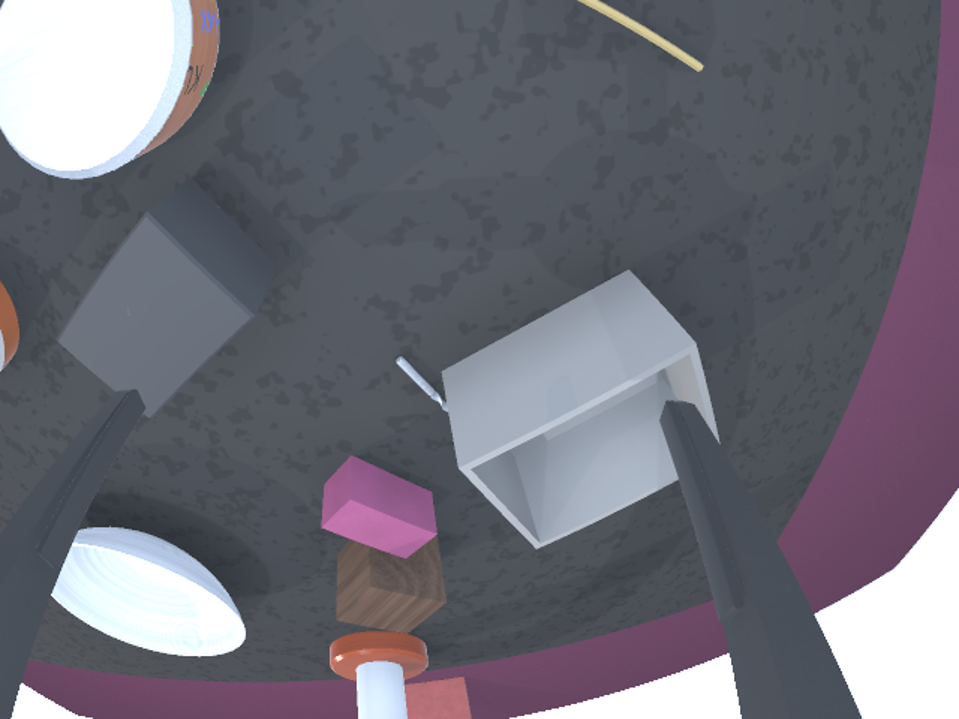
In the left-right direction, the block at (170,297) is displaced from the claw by 3.3 in to the left.
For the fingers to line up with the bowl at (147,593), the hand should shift 9.5 in to the left.
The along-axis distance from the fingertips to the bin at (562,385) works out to 2.9 in.
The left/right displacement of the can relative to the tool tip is 3.8 in to the left.
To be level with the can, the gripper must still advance 2.6 in.
